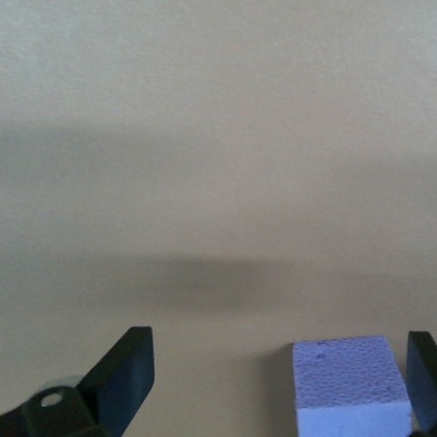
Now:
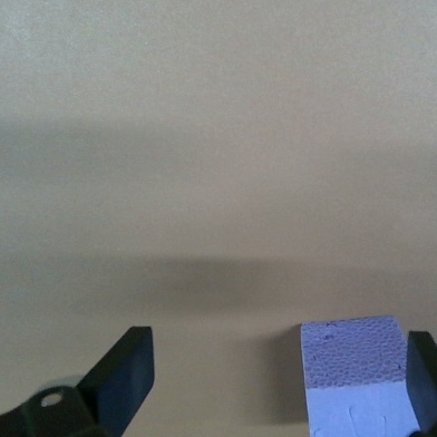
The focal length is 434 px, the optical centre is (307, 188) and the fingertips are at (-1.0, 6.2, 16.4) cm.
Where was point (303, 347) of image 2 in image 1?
[295, 366]
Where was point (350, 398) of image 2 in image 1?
[340, 419]
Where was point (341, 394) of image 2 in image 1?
[332, 414]
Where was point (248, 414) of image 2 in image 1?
[239, 432]
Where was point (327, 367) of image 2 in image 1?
[318, 387]
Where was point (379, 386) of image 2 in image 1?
[368, 407]
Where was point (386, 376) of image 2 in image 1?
[375, 397]
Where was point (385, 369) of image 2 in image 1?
[374, 390]
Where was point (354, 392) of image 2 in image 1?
[344, 412]
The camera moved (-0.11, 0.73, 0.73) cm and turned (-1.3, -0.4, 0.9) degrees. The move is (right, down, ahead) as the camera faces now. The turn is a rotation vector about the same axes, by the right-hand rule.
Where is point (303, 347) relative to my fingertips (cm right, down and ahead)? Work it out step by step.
Same point in image 1: (295, 366)
Lens distortion: small
Without the rotation = (295, 366) rotated by (1.3, 0.4, -0.9) degrees = (301, 355)
Disparity in y = 355 − 347 = 8 px, too small to triangulate
Estimated depth ≈ 24.2 cm
Right of the camera = (x − centre x) × depth ÷ focal length = (303 − 307) × 24.2 ÷ 434 = -0.2 cm
Down from the camera = (y − centre y) × depth ÷ focal length = (347 − 188) × 24.2 ÷ 434 = 8.9 cm
Offset = (right, down, depth) − fingertips = (-0.2, 8.9, 24.2) − (-1.0, 6.2, 16.4) = (0.8, 2.7, 7.8) cm
Between the fingers? no
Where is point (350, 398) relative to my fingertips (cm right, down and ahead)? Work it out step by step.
Same point in image 1: (340, 419)
Lens distortion: small
Without the rotation = (340, 419) rotated by (1.3, 0.4, -0.9) degrees = (346, 406)
Disparity in y = 406 − 398 = 8 px, too small to triangulate
Estimated depth ≈ 20.9 cm
Right of the camera = (x − centre x) × depth ÷ focal length = (350 − 307) × 20.9 ÷ 434 = 2.1 cm
Down from the camera = (y − centre y) × depth ÷ focal length = (398 − 188) × 20.9 ÷ 434 = 10.1 cm
Offset = (right, down, depth) − fingertips = (2.1, 10.1, 20.9) − (-1.0, 6.2, 16.4) = (3.1, 3.9, 4.5) cm
Between the fingers? no
